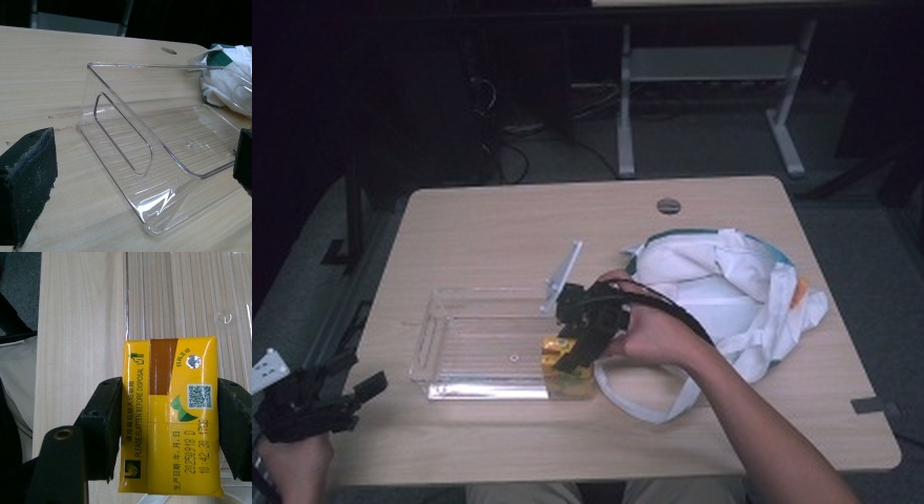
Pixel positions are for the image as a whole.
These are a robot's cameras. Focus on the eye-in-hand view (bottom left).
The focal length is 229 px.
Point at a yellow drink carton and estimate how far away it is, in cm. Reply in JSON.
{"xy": [169, 425], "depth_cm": 8.0}
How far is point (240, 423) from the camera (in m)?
0.07
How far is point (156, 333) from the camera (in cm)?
22.1
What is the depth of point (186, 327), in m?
0.22
